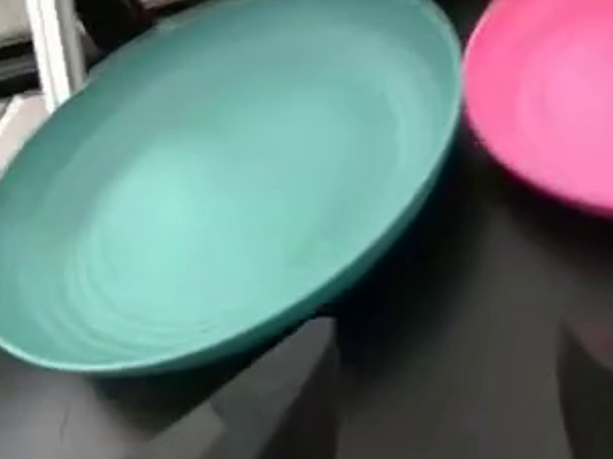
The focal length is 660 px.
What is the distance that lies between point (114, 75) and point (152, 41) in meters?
0.03

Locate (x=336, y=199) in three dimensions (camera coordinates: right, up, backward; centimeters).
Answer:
(1.4, 1.3, -29.0)

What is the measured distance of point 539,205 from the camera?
24.2 centimetres

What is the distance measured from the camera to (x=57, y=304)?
1.030ft

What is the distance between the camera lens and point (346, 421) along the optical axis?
0.22 meters

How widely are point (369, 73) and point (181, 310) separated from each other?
5.91 inches

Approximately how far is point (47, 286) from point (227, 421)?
279 mm

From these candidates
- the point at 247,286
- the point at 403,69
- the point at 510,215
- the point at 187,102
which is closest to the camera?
the point at 510,215

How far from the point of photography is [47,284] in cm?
32.4

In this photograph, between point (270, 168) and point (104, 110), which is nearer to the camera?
point (270, 168)

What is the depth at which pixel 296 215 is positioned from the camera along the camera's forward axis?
295 millimetres

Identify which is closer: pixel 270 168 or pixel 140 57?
pixel 270 168

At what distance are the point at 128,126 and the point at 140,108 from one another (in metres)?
0.01

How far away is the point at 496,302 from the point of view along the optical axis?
0.733 feet

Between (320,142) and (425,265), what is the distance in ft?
0.33

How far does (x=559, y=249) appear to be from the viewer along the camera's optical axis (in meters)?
0.23

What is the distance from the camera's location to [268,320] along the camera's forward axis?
0.23 metres

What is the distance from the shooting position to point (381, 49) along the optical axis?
0.34 m

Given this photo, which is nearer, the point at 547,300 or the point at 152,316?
the point at 547,300

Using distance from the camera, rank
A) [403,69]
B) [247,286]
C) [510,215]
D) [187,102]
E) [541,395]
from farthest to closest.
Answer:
1. [187,102]
2. [403,69]
3. [247,286]
4. [510,215]
5. [541,395]

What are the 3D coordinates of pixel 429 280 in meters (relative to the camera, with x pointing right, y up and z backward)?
(0.047, -0.019, -0.242)

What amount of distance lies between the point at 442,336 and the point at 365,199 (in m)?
0.08

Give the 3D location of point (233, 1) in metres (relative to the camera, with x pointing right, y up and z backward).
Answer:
(-0.043, 0.138, -0.408)
